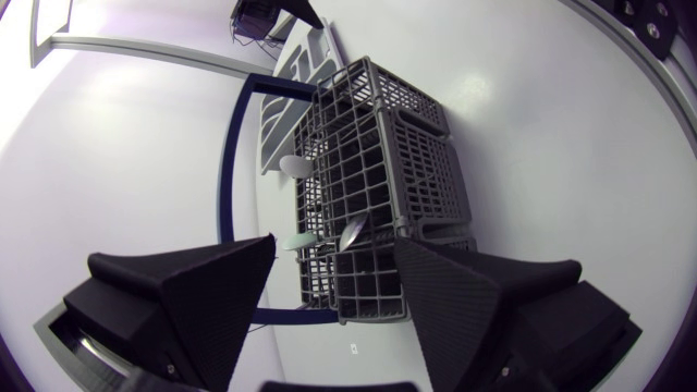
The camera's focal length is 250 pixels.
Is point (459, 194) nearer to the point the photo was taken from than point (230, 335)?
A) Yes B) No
B)
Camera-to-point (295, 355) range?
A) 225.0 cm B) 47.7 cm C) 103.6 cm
B)
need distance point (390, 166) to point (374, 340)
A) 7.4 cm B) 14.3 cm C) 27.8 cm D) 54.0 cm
C)
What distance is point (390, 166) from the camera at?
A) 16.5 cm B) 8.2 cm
A)
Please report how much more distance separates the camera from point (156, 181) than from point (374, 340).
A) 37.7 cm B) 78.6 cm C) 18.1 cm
A)
